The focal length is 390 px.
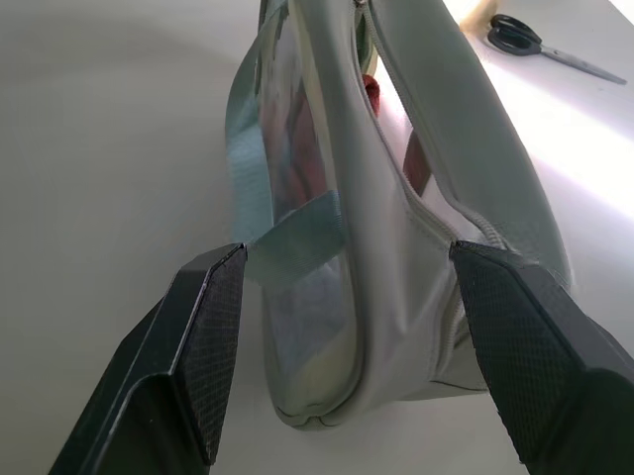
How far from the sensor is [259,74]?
21.2 centimetres

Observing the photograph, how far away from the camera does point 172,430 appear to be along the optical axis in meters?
0.061

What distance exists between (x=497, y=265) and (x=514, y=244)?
0.137 feet

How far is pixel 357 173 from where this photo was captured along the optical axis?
0.360 feet

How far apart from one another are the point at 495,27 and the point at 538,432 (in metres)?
0.524

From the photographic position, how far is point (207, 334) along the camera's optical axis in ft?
0.228

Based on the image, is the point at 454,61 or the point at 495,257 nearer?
the point at 495,257

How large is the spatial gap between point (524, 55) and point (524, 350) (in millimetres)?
543

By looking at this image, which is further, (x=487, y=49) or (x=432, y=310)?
(x=487, y=49)

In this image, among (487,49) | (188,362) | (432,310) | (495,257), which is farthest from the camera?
(487,49)

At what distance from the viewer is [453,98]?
0.446 ft

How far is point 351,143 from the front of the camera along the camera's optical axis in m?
0.113

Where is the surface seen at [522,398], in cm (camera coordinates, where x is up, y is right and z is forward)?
(-2.9, 3.8, 6.9)

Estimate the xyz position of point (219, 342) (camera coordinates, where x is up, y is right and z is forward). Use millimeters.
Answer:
(-20, -18, 76)

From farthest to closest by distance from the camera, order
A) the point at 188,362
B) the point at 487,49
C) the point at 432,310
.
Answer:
the point at 487,49
the point at 432,310
the point at 188,362

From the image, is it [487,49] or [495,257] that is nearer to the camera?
[495,257]

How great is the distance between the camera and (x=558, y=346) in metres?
0.061

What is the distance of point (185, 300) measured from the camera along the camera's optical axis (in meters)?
0.069

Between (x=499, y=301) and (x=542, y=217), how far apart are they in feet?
0.191

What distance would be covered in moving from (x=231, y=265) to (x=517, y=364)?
0.061m

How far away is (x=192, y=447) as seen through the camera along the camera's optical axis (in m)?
0.065

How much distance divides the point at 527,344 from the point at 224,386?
5.7 cm

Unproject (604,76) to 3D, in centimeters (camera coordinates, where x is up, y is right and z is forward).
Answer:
(20.6, 37.5, 49.5)
